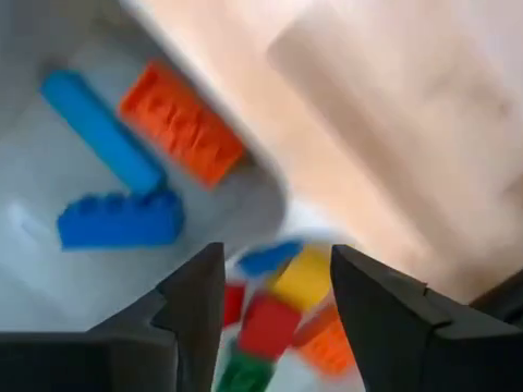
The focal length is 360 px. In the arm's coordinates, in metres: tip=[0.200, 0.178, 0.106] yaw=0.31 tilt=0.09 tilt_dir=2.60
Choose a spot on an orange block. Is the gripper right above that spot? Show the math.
Orange block: pixel (183, 123)
Spot straight below the gripper: (279, 176)
Offset right in the picture: about -0.051 m
Offset up in the picture: about 0.033 m
Picture right, in the arm's axes = (cos(yaw), sin(yaw)) = (cos(0.31), sin(0.31)) = (0.952, 0.305)
Picture up, in the arm's axes = (-sin(yaw), cos(yaw)) = (-0.305, 0.952)
Move = offset right * picture right + offset up * picture up = -0.051 * (0.952, 0.305) + 0.033 * (-0.305, 0.952) = (-0.059, 0.016) m
Target = tip + move = (0.200, 0.178) + (-0.059, 0.016) = (0.141, 0.194) m
Distance to move = sqrt((-0.059)^2 + 0.016^2) = 0.061 m
Lined up (within 0.02 m)? 0.061 >= 0.02, so no
